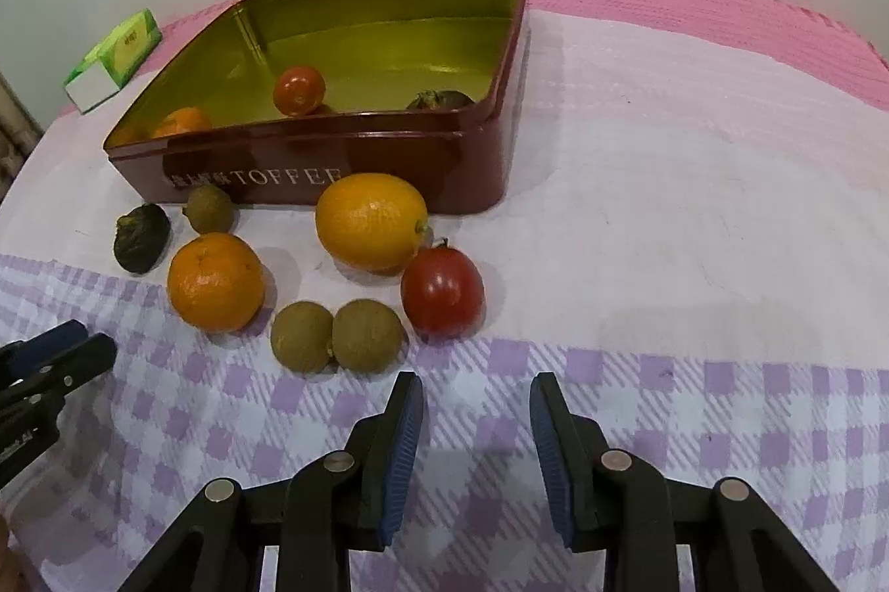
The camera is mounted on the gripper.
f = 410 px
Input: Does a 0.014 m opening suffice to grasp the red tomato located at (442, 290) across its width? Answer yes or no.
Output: no
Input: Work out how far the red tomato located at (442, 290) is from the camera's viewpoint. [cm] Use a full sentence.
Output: Along the camera's viewing axis, the red tomato located at (442, 290) is 12.3 cm out.
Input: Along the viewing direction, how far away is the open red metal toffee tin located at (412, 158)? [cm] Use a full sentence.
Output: Along the camera's viewing axis, the open red metal toffee tin located at (412, 158) is 13.6 cm out.
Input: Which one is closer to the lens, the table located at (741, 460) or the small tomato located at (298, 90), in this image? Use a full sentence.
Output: For the table located at (741, 460) versus the small tomato located at (298, 90), closer to the camera is the table.
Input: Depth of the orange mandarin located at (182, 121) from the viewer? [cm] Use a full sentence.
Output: From the viewpoint of this photo, the orange mandarin located at (182, 121) is 17.8 cm away.
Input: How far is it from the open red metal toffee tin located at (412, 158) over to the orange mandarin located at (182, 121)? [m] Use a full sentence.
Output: The distance from the open red metal toffee tin located at (412, 158) to the orange mandarin located at (182, 121) is 0.161 m.
